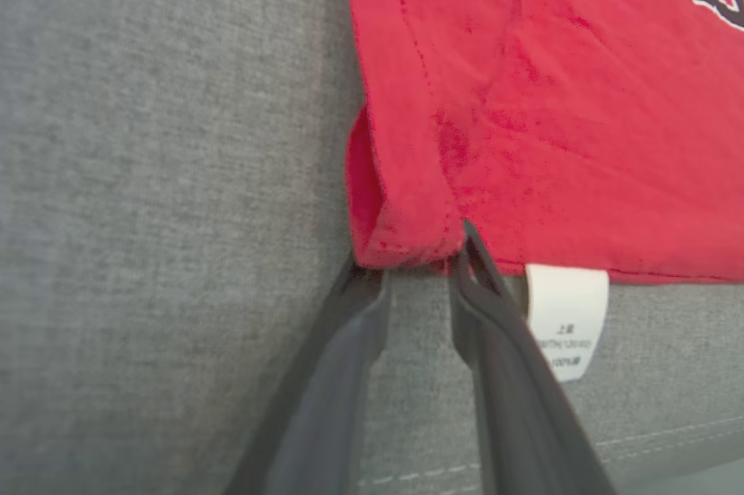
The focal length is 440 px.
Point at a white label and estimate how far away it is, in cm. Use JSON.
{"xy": [567, 288], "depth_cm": 11.4}
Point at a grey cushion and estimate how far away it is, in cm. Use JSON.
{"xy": [96, 86], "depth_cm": 7.2}
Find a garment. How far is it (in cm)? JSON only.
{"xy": [626, 107], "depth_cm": 13.9}
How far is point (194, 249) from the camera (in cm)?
7.6
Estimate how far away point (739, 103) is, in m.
0.174
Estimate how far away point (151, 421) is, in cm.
7.0
